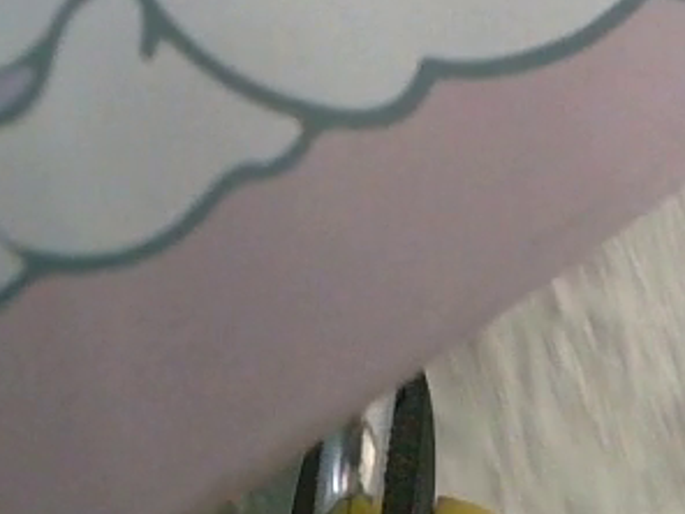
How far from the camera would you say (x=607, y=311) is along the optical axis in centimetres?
14.1

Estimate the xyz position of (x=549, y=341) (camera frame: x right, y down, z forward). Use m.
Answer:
(0.031, 0.012, 0.135)

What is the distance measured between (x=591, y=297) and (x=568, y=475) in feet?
0.09

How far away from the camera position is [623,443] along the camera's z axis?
13.8 centimetres

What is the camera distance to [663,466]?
14.1 centimetres

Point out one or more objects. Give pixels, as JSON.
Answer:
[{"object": "white rabbit", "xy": [269, 24]}]

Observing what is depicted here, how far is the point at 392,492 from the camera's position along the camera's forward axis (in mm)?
82

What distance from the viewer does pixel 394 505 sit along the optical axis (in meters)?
0.08

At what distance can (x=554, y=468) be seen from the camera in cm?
13.2

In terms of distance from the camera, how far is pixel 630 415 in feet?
0.46

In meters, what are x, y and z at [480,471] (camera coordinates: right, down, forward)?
(0.019, 0.030, 0.127)

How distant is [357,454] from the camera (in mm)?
82
